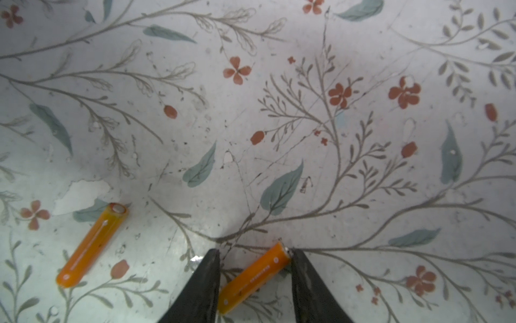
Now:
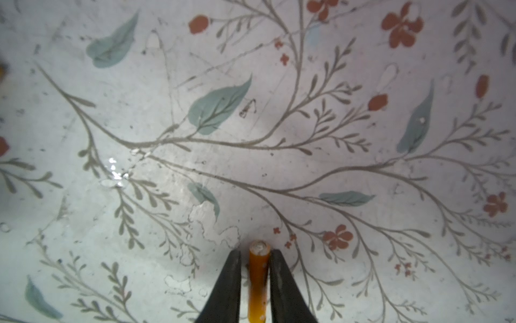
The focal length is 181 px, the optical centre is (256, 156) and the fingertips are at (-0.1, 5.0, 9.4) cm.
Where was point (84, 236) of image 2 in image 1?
out of view
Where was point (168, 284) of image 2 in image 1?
out of view
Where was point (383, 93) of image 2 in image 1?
[411, 142]
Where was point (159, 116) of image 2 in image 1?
[239, 210]
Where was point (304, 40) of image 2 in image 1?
[335, 124]
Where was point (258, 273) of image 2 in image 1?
out of view
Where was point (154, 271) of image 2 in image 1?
out of view
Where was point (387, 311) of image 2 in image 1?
out of view
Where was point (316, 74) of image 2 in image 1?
[351, 144]
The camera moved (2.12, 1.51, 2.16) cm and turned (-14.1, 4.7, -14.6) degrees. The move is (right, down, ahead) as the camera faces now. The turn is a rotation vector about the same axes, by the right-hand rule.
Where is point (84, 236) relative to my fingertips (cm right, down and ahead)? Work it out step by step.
Match in image 1: out of view, so can't triangulate
Depth by eye ~ 8.9 cm
Right of the camera ~ -8.5 cm
Down from the camera ~ 3.7 cm
From the fingertips = (right, down, depth) - fingertips = (-8.5, 3.7, 8.9) - (-0.1, 5.0, 9.4) = (-8.4, -1.3, -0.5) cm
Between the fingers? no
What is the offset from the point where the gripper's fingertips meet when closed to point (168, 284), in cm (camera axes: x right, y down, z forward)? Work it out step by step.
Match in image 1: out of view, so can't triangulate
Depth by eye ~ 9.8 cm
Right of the camera ~ -4.8 cm
Down from the camera ~ 6.5 cm
From the fingertips = (right, down, depth) - fingertips = (-4.8, 6.5, 9.8) - (-0.1, 5.0, 9.4) = (-4.7, 1.5, 0.4) cm
Between the fingers? maybe
